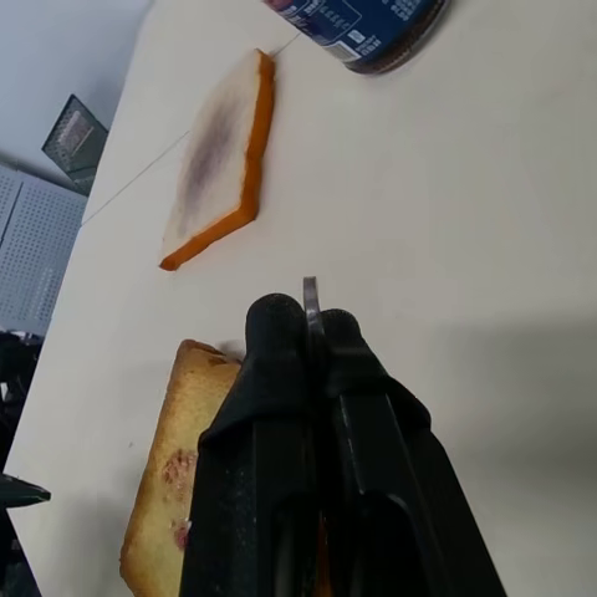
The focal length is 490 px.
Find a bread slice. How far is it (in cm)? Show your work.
Location: (215, 204)
Edge pixels: (204, 248), (255, 49)
Span in the image = sqrt((255 - 204)^2 + (248 - 49)^2) = 205 px
Actual span ≈ 12.9 cm
Depth = focal length * actual span / span in the image = 490 * 12.9 / 205 = 30.8 cm
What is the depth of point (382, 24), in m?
0.181
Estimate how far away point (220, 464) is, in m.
0.065
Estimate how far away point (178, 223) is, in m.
0.331
